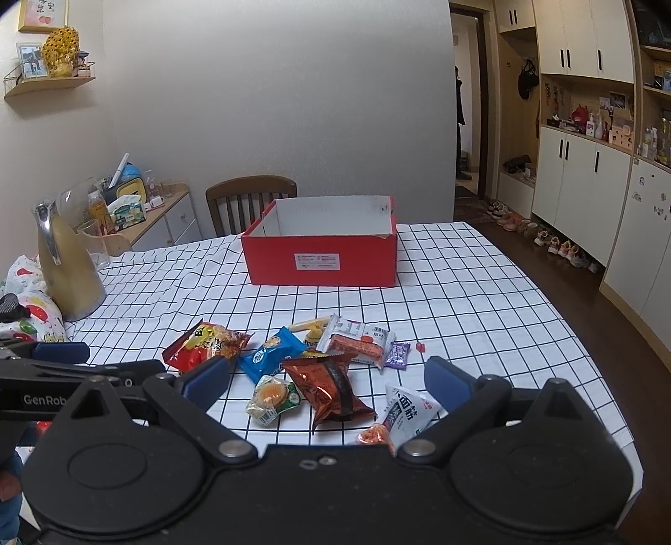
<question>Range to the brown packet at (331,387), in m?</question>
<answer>0.329 m</answer>
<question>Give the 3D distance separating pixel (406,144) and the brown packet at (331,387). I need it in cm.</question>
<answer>129.1 cm</answer>
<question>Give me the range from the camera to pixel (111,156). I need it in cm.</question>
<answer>111.8 cm</answer>
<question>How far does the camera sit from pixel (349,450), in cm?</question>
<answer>5.7 cm</answer>
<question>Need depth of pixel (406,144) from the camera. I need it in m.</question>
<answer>1.307 m</answer>
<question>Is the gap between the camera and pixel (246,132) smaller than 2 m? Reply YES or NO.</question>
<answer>YES</answer>
